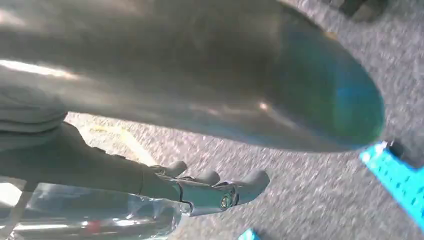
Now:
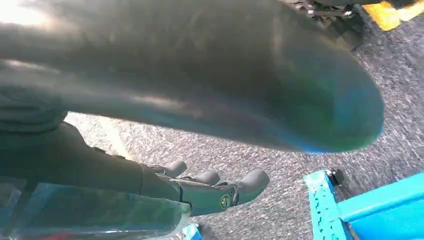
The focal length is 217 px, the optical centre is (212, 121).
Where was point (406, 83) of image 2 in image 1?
out of view
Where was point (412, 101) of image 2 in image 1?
out of view
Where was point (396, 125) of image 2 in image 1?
out of view
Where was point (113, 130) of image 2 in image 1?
[139, 151]
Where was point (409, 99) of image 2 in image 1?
out of view
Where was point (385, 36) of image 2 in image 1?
out of view
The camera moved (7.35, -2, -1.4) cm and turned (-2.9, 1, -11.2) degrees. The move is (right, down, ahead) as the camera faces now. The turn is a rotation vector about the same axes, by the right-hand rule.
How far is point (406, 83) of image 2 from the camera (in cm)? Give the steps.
Match in image 1: out of view, so can't triangulate
Depth ≈ 44.0 cm
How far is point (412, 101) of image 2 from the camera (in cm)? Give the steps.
Match in image 1: out of view, so can't triangulate
Depth ≈ 44.1 cm
